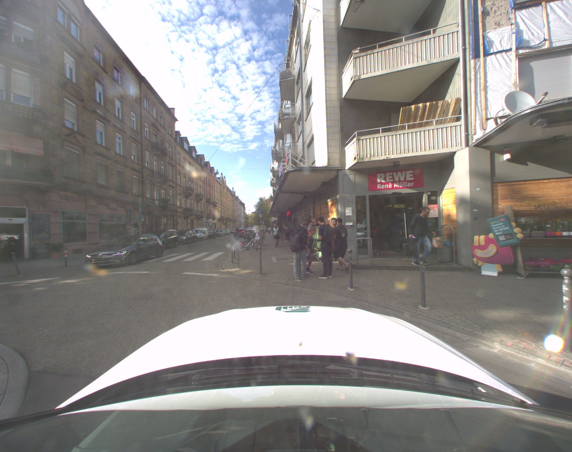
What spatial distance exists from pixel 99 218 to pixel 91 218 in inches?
41.2

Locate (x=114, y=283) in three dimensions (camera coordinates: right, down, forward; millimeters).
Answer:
(-5247, 1745, 6403)

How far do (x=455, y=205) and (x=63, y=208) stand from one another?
2178 centimetres

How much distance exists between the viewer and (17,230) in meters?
16.0

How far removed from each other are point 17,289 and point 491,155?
13834 millimetres

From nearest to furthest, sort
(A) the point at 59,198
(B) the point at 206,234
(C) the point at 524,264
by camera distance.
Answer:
(C) the point at 524,264, (A) the point at 59,198, (B) the point at 206,234

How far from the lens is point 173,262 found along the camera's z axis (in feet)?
34.3

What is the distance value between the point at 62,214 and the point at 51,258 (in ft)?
9.80

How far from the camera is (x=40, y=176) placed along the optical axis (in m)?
12.7

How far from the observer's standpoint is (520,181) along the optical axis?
18.9 ft

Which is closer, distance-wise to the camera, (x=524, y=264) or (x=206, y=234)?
(x=524, y=264)

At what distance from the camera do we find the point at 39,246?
12.7 metres

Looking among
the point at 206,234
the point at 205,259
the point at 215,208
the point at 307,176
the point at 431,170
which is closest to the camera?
the point at 431,170

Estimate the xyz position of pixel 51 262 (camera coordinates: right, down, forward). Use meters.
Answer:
(-13.01, 2.02, 11.69)

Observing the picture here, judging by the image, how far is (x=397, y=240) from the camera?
9.19 meters

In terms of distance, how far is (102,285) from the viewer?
6275 mm

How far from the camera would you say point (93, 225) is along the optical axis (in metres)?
16.9

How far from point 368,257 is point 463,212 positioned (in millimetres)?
3136

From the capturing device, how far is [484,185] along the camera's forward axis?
595cm

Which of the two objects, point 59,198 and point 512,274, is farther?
point 59,198

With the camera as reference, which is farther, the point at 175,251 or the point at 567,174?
the point at 175,251

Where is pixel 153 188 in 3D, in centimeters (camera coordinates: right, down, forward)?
(-1674, -441, 2620)

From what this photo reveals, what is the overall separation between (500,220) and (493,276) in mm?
1422
